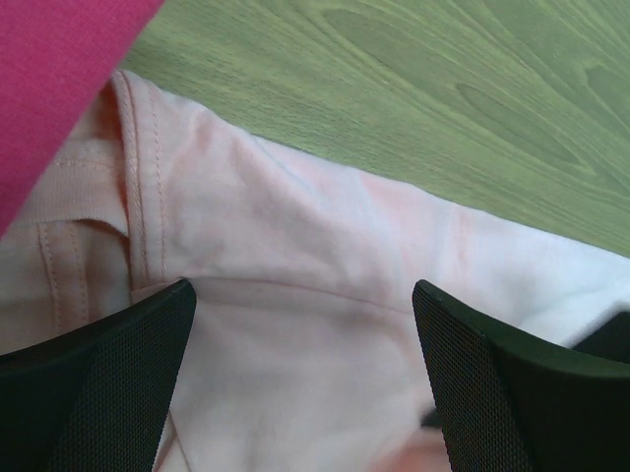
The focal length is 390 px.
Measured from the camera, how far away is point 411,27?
20.6 centimetres

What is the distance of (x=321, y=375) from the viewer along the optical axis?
0.18 m

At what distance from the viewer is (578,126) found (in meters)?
0.30

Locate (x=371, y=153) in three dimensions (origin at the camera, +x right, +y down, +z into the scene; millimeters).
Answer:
(28, -45, 198)

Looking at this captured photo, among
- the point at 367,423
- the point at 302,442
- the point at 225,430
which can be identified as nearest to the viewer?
the point at 225,430

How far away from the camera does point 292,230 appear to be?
0.543ft

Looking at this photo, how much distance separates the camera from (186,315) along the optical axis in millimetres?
140

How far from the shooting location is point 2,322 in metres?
0.12

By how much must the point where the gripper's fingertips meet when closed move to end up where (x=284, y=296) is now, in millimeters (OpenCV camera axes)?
(-8, 6, 20)

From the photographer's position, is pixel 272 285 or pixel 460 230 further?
pixel 460 230

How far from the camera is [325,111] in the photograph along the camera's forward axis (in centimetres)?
18.2

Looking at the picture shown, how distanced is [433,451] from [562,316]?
0.16 metres

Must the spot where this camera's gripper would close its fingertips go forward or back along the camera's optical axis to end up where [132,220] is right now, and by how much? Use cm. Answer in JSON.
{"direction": "back", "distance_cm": 1.8}

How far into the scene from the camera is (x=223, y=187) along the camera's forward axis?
0.15 m

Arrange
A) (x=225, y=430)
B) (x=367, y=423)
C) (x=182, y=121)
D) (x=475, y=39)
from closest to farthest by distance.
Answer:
(x=182, y=121) < (x=225, y=430) < (x=367, y=423) < (x=475, y=39)

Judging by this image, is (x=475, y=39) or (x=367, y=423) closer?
(x=367, y=423)

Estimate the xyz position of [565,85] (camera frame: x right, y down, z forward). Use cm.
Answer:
(18.8, -11.8, 28.8)

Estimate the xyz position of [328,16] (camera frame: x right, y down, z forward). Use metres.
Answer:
(0.005, -0.105, 0.179)

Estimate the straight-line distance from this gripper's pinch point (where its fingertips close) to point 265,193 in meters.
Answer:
0.04

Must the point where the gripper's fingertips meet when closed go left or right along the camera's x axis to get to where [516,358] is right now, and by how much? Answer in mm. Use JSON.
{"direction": "right", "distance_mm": 45}

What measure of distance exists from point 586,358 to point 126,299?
0.14 metres

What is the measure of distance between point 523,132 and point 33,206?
11.05 inches

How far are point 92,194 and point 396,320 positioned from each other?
15.4 cm

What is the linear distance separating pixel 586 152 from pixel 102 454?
0.37m

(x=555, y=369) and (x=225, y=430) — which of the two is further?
(x=225, y=430)

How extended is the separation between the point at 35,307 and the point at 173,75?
0.10 m

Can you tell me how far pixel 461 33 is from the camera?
0.23m
